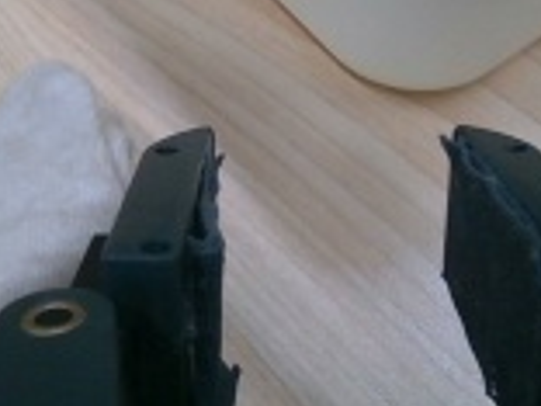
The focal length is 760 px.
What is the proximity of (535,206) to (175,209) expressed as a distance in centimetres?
3.7

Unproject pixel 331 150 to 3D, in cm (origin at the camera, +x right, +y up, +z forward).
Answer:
(1.3, 1.2, 16.7)

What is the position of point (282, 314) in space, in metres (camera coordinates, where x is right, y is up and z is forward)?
(0.002, -0.021, 0.150)

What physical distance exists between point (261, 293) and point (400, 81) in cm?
5.6

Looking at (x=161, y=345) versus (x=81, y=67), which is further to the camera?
(x=81, y=67)

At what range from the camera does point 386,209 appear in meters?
0.160

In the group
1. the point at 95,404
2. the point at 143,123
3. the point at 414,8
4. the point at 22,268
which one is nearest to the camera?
the point at 95,404

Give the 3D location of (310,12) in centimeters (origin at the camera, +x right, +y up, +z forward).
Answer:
(0.9, 4.4, 17.1)

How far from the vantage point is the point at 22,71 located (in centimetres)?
17.8

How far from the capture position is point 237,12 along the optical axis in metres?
0.186

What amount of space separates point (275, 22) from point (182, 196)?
114 millimetres

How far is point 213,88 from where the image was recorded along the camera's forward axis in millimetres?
175

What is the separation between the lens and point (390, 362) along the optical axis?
0.477ft

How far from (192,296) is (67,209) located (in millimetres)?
43

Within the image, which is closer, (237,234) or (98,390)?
(98,390)

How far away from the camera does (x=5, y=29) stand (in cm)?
18.4

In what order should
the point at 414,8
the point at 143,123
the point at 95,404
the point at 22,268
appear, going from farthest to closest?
the point at 143,123
the point at 414,8
the point at 22,268
the point at 95,404

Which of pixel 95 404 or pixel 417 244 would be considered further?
pixel 417 244

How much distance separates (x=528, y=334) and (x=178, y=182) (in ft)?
0.130

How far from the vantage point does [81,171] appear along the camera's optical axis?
115mm

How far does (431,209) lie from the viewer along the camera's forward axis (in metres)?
0.160

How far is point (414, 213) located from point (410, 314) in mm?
22

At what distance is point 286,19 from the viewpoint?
18.5 cm
